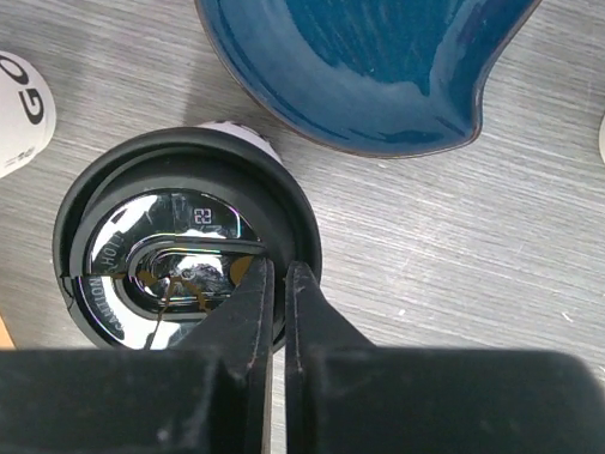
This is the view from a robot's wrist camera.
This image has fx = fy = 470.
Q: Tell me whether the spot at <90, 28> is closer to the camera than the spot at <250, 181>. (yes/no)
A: No
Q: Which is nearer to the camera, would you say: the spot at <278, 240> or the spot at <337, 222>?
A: The spot at <278, 240>
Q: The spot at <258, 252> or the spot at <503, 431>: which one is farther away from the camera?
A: The spot at <258, 252>
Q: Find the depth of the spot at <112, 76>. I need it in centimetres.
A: Roughly 24.6 cm
